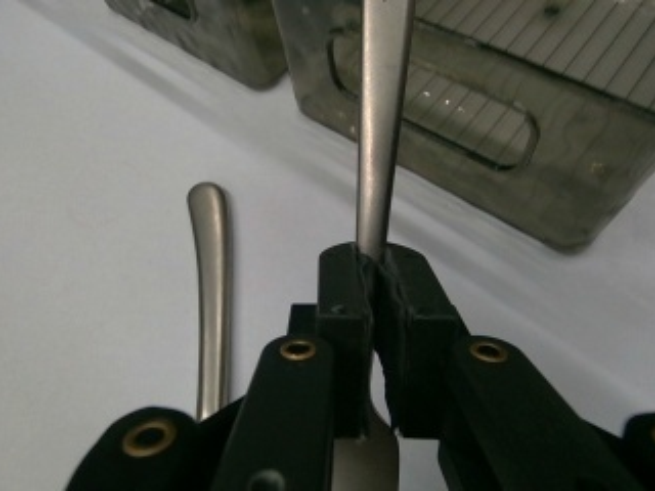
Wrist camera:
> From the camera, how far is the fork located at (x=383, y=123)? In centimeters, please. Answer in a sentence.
From the lens, the fork located at (x=383, y=123) is about 8.5 cm away.
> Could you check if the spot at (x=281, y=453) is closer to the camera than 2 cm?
no
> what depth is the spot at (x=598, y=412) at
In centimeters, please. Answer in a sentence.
In this image, the depth of the spot at (x=598, y=412) is roughly 14.6 cm.
